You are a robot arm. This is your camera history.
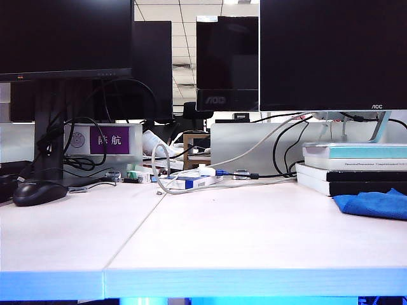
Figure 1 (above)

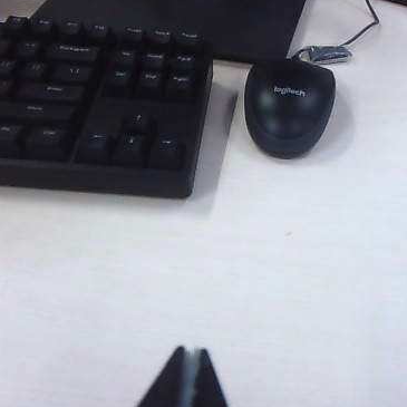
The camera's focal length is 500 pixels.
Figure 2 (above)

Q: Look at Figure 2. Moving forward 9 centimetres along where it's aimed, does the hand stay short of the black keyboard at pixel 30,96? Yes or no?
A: Yes
